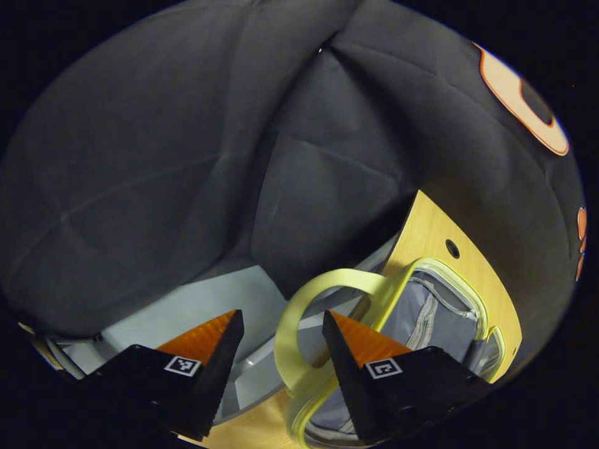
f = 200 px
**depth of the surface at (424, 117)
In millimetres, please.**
~335 mm.

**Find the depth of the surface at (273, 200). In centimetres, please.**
~63.6 cm.

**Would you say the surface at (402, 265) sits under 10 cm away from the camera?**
No.

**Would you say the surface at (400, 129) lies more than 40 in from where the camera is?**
No.

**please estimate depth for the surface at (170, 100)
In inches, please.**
~8.1 in.

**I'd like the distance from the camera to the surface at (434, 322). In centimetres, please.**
~18.3 cm.

